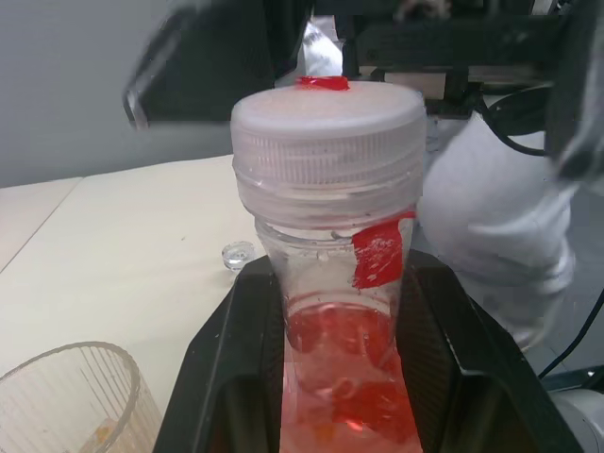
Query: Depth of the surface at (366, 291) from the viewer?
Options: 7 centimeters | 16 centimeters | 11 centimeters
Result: 7 centimeters
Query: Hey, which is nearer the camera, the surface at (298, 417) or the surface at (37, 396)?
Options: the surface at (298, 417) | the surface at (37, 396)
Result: the surface at (298, 417)
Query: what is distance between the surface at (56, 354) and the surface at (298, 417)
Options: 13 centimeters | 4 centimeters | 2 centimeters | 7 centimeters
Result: 13 centimeters
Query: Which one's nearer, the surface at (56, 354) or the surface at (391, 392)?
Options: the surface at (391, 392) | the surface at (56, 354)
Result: the surface at (391, 392)
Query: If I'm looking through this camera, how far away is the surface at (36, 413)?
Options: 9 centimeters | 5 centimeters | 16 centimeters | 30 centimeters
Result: 16 centimeters
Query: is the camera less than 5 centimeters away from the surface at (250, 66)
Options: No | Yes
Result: No
